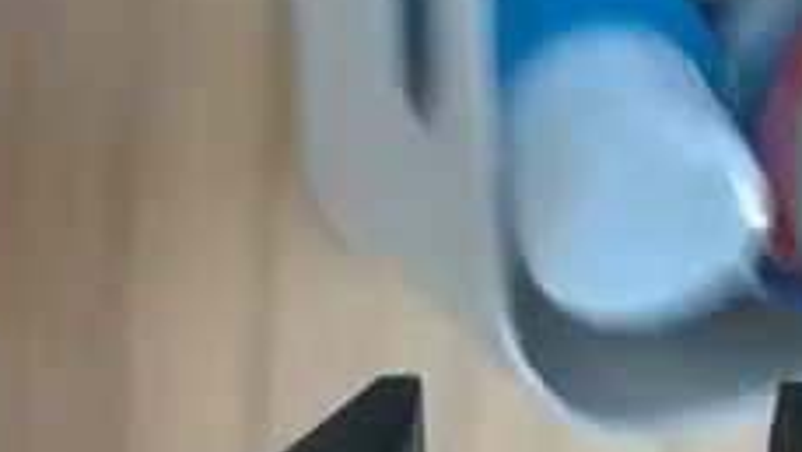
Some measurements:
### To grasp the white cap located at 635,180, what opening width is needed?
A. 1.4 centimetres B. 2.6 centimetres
B. 2.6 centimetres

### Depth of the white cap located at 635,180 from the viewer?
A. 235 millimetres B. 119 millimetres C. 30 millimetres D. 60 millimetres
B. 119 millimetres

